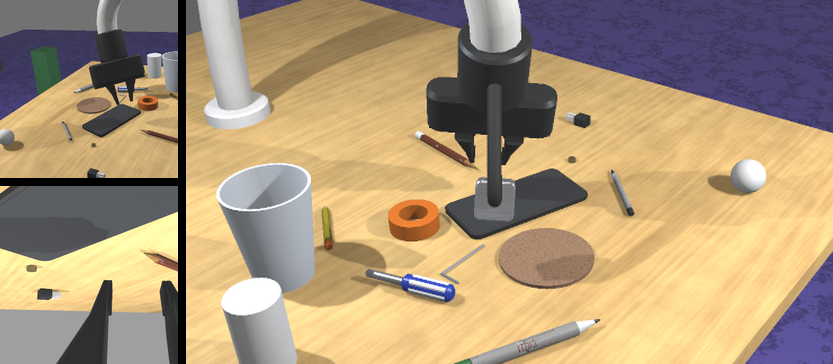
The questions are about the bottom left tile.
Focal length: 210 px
The z-distance from the camera to the plug seen at column 48, row 294 is 32.7 centimetres.
Of the surface at column 174, row 275 and the surface at column 37, row 250, the shallower in depth is the surface at column 37, row 250.
Of the phone seen at column 97, row 191 and the nut seen at column 31, row 268, the one in front from the camera's view is the phone.
Seen from the camera, the pencil seen at column 173, row 265 lies at a depth of 22.7 centimetres.
Seen from the camera, the surface at column 106, row 238 lies at a depth of 16.0 centimetres.
From where the picture was taken, the surface at column 157, row 267 is about 25.5 centimetres away.
